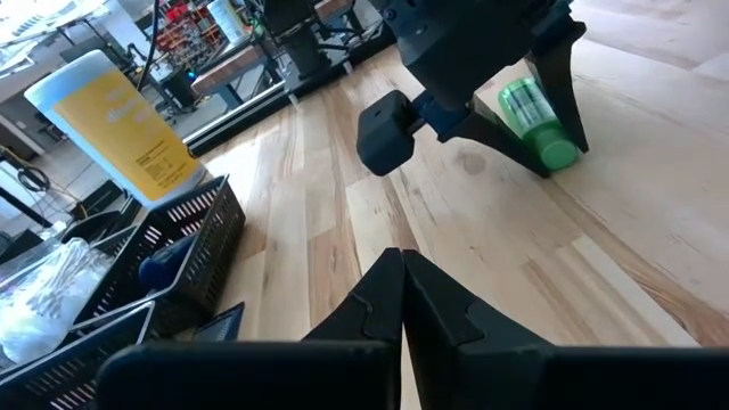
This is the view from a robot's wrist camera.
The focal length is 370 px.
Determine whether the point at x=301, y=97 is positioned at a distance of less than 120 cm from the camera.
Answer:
Yes
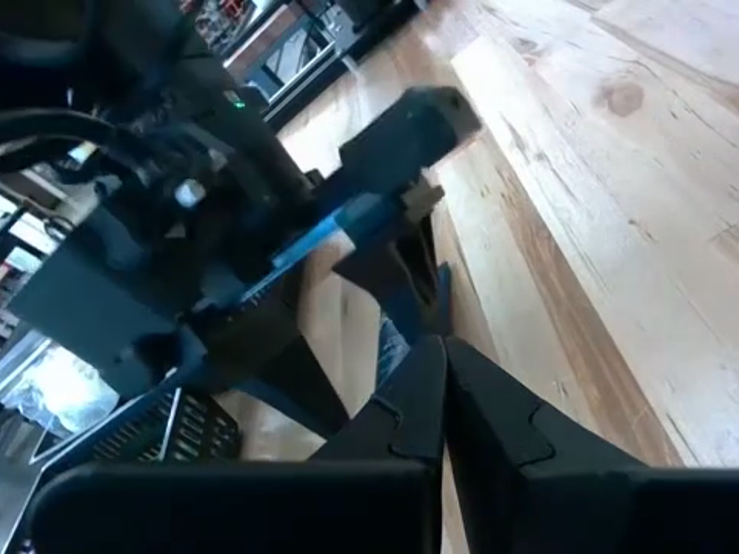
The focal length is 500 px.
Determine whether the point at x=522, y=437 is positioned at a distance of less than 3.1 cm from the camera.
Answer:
No
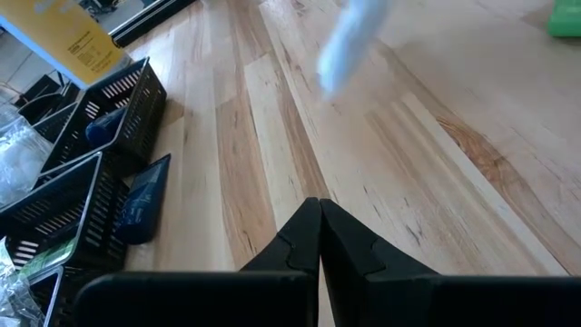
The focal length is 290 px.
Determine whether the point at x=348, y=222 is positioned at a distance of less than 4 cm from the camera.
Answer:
No
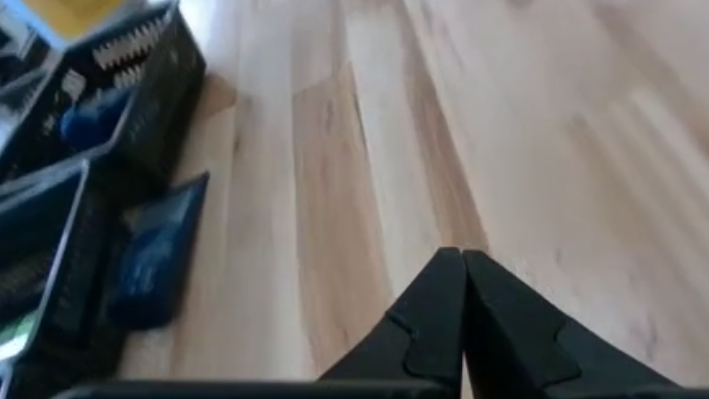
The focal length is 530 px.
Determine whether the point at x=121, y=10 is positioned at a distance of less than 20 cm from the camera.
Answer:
No
